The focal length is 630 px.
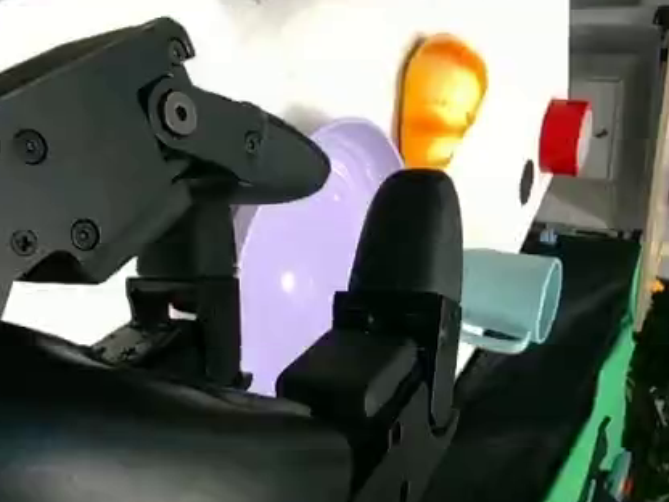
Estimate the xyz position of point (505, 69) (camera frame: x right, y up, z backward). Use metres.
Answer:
(0.171, 0.180, -0.636)

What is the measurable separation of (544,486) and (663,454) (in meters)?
3.398

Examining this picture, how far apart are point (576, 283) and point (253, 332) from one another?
94.0cm

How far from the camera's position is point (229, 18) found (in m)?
0.294

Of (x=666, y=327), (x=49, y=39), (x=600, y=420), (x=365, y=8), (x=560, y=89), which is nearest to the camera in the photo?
(x=49, y=39)

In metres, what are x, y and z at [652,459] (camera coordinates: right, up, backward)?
(1.968, -1.290, -3.718)

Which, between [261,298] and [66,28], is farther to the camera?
[261,298]

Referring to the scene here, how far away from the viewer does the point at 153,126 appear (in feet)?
0.280

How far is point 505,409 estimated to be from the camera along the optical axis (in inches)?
39.32

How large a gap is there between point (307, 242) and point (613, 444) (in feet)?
3.955

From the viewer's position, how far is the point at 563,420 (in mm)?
958

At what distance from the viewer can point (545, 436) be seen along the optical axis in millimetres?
946

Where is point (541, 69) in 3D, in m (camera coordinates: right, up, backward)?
(0.242, 0.211, -0.742)

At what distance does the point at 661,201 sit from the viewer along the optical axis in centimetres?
194.6

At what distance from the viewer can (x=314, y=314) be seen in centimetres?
38.9

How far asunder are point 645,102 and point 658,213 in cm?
34.8

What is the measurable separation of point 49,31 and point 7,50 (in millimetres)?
17

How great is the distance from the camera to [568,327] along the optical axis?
1.087 m

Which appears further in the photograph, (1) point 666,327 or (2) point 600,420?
(1) point 666,327

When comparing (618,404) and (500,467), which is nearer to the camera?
(500,467)

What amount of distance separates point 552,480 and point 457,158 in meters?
0.580

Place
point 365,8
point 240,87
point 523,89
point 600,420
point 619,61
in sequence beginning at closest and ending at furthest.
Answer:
point 240,87 → point 365,8 → point 523,89 → point 600,420 → point 619,61

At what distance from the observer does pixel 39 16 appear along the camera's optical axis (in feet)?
0.712
